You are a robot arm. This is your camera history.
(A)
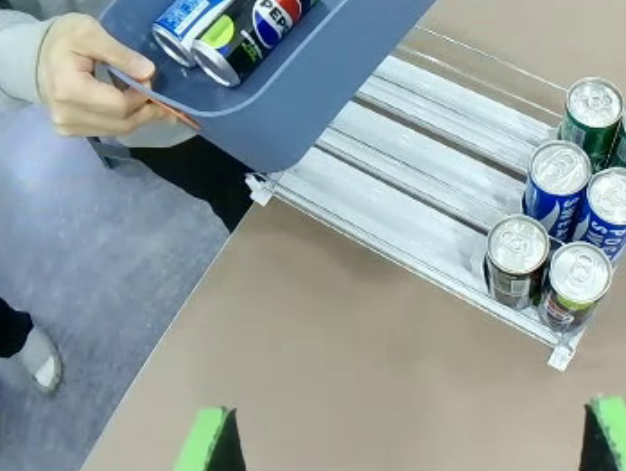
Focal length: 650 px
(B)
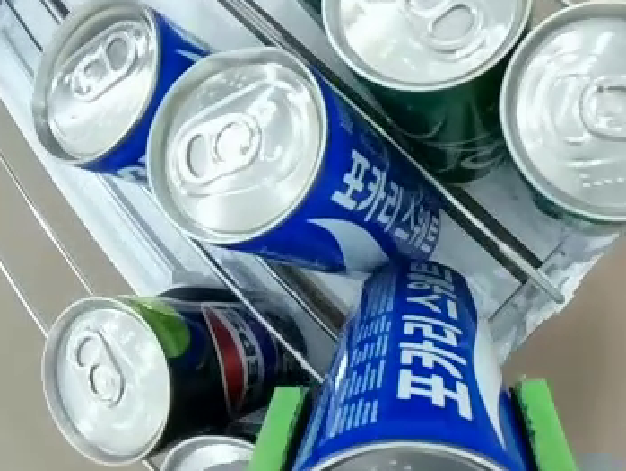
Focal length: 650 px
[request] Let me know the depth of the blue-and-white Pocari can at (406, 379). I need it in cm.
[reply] 12.3 centimetres.
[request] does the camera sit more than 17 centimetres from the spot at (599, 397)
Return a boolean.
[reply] True
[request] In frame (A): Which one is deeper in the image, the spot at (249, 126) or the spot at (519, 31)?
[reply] The spot at (519, 31).
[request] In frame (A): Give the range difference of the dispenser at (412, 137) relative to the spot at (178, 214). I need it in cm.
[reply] -110.0 centimetres.
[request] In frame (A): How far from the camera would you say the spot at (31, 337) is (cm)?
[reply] 163.2 centimetres.
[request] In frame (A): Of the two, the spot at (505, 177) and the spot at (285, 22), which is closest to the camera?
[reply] The spot at (285, 22).
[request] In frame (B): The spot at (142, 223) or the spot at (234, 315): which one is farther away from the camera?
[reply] The spot at (142, 223).
